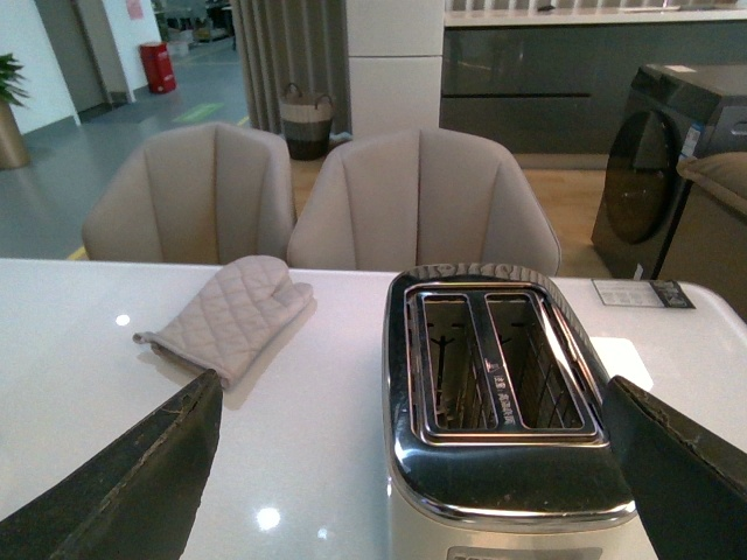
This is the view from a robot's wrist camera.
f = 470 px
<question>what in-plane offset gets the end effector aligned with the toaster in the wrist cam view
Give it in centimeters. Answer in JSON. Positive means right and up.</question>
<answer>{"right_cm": 6.5, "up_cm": -14.9}</answer>
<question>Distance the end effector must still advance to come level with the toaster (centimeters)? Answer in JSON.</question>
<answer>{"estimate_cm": 9.7}</answer>
